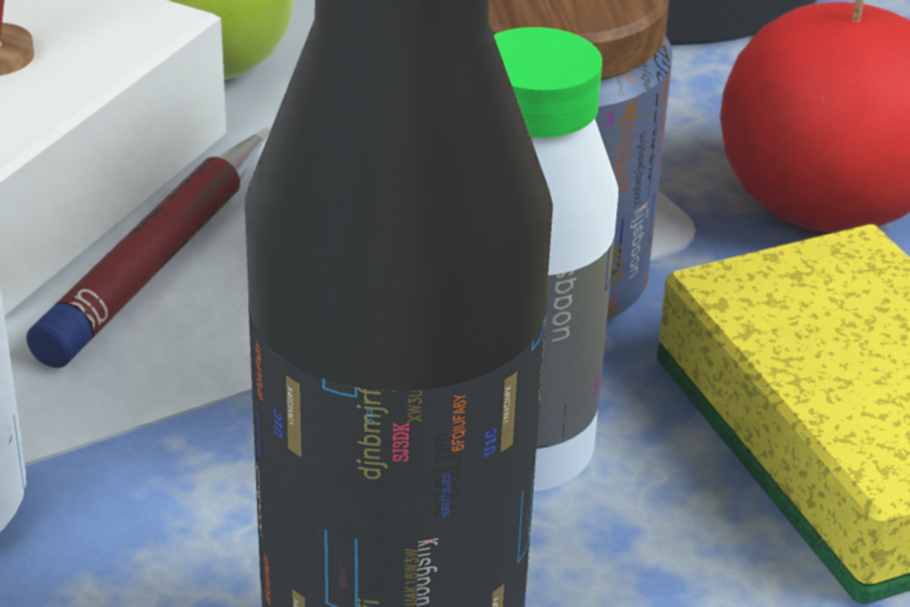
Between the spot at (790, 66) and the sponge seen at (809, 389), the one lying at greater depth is the spot at (790, 66).
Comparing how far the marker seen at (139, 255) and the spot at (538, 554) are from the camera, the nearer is the spot at (538, 554).
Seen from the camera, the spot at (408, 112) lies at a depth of 14 in.
